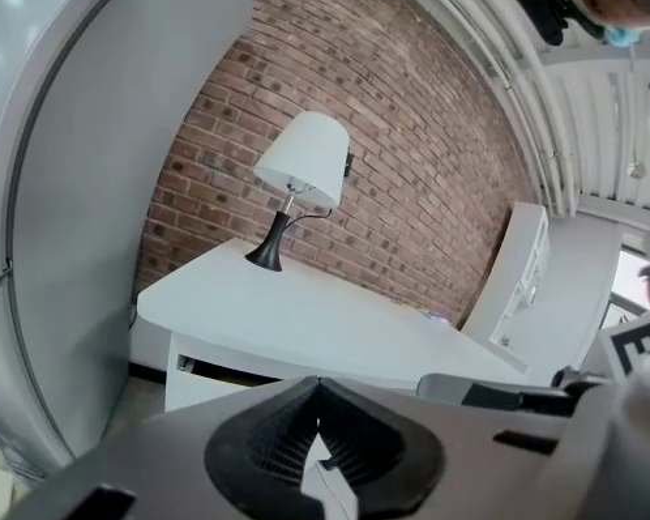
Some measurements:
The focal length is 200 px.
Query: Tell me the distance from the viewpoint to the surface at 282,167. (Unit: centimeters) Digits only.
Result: 36.7
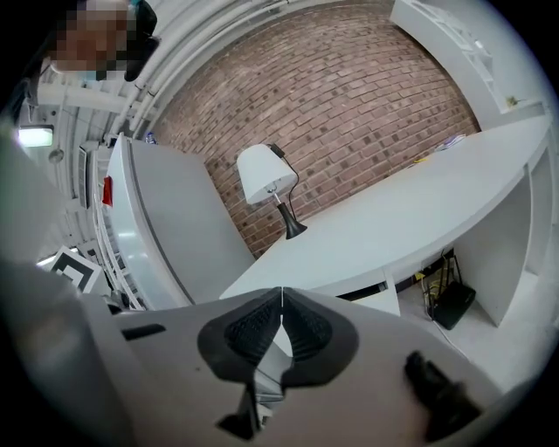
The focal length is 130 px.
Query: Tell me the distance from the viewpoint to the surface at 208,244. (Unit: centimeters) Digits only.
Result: 60.0
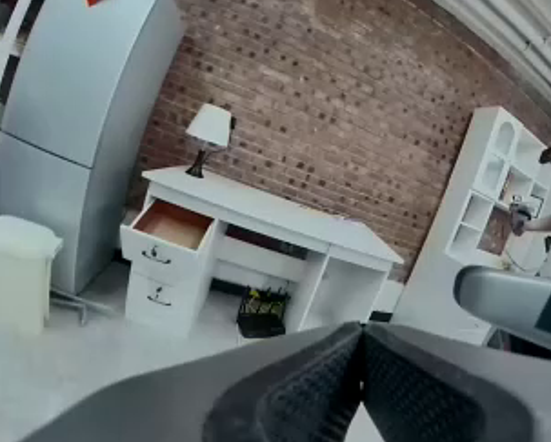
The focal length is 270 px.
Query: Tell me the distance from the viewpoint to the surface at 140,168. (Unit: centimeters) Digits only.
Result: 174.7
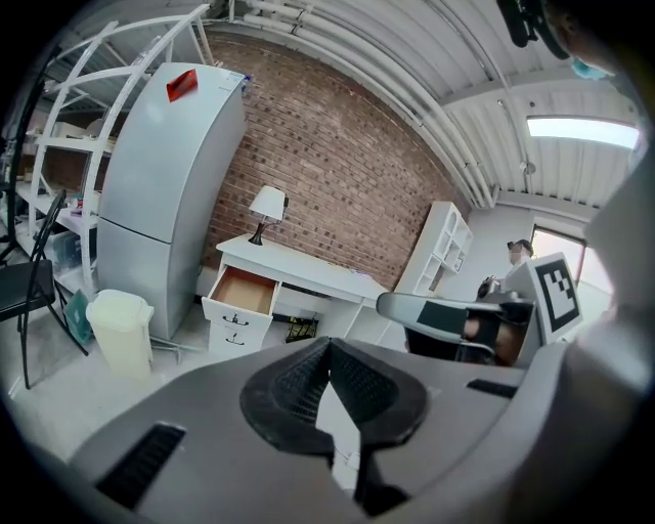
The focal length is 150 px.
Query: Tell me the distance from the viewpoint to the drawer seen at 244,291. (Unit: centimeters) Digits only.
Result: 80.8
